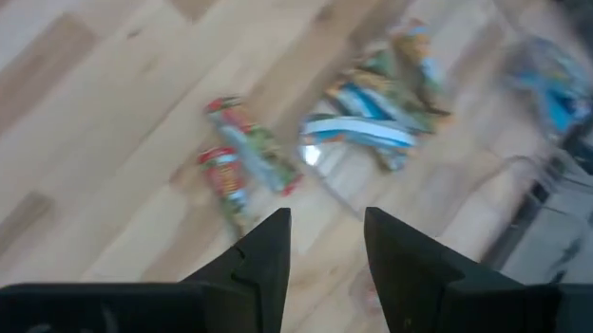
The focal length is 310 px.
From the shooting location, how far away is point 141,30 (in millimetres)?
312

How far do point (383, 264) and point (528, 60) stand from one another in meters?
0.475

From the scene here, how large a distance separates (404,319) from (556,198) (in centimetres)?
52.5

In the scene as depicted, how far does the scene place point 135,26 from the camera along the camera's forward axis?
0.310 metres

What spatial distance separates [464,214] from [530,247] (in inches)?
4.75

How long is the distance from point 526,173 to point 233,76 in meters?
0.446

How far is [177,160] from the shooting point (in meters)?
0.328

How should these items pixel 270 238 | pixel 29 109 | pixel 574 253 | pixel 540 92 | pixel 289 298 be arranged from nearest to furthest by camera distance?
1. pixel 270 238
2. pixel 29 109
3. pixel 289 298
4. pixel 540 92
5. pixel 574 253

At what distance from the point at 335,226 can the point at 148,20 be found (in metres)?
0.305

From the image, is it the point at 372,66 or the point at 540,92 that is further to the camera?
the point at 540,92

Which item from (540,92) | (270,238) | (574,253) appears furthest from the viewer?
(574,253)

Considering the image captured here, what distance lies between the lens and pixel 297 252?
0.367 m

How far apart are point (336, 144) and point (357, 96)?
6.1 centimetres

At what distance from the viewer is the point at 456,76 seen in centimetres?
41.8

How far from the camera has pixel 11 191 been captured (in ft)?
0.959

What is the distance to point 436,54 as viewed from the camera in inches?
16.08

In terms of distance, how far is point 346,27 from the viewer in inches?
14.62

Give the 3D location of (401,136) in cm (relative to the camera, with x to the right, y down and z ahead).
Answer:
(11.7, -3.4, 34.4)

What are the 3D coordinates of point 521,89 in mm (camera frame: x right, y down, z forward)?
(321, -110, 433)

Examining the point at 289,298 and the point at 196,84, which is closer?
the point at 196,84

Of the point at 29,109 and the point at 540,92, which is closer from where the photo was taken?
the point at 29,109

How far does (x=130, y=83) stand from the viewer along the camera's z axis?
0.312m

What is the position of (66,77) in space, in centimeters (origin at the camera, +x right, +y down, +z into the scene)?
(-22.3, -8.6, 29.7)
